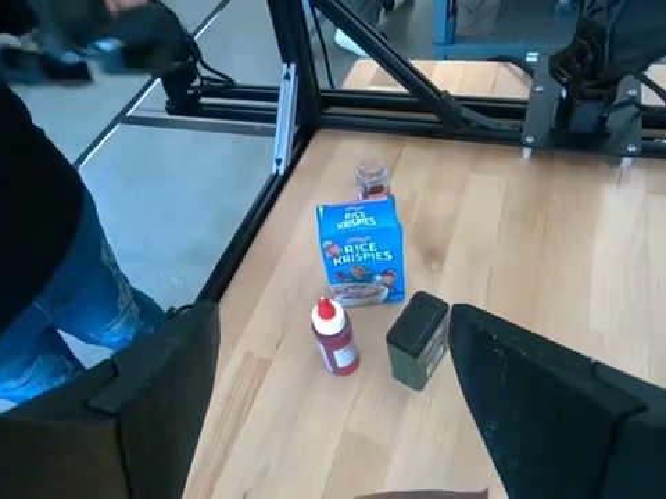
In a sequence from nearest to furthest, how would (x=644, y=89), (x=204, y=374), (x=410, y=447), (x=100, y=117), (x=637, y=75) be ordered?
(x=204, y=374) → (x=410, y=447) → (x=637, y=75) → (x=644, y=89) → (x=100, y=117)

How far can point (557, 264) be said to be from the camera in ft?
1.61

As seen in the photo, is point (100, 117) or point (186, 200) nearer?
point (186, 200)

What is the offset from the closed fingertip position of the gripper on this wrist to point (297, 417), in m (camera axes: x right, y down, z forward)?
(-0.036, 0.144, 0.321)

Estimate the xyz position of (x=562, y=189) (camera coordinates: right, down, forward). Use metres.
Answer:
(0.268, -0.071, 0.549)

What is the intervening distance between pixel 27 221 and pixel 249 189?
53.12 inches

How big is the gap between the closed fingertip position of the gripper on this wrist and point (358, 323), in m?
0.38

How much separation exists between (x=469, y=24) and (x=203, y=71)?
1.45 m

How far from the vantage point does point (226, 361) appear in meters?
0.48

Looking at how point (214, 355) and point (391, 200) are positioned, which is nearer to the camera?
point (214, 355)

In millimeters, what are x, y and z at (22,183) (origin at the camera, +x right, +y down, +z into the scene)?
(-396, -84, 541)

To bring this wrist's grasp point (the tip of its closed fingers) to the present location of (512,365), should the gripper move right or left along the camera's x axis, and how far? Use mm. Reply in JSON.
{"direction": "right", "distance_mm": 30}

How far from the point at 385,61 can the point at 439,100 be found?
86 mm

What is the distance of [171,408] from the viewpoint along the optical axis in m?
0.07

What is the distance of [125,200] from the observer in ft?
6.48

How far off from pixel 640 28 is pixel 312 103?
1.270ft

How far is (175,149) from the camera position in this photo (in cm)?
214.8

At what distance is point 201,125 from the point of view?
223.1 centimetres

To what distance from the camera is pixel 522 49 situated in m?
1.72

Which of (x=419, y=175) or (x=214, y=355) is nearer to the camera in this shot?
(x=214, y=355)

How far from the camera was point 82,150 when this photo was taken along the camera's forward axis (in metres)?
2.28

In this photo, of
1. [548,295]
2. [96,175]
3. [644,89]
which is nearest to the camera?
[548,295]

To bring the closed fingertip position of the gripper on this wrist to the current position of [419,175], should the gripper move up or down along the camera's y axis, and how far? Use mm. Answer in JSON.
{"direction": "up", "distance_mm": 115}

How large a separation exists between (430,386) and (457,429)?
0.142ft

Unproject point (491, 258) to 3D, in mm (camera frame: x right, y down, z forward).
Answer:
(172, 10, 507)

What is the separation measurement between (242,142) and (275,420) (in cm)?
183.2

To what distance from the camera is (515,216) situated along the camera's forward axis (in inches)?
21.11
